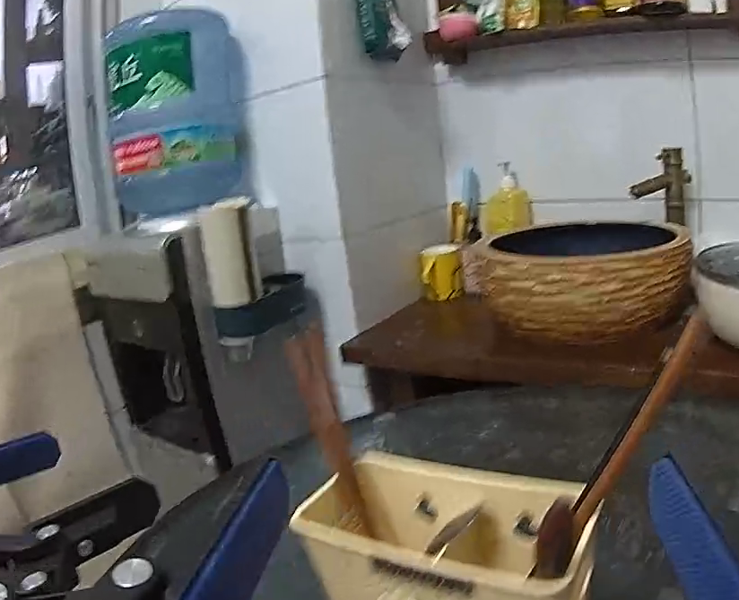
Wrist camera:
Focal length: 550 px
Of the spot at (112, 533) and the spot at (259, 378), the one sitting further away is the spot at (259, 378).
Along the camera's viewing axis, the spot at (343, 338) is 109 cm out.
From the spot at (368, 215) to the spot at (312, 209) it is 11 cm.
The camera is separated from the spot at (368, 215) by 108 cm.
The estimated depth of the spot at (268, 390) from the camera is 110 cm.
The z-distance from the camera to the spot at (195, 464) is 102 cm.
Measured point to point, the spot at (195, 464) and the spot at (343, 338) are 39 cm apart.
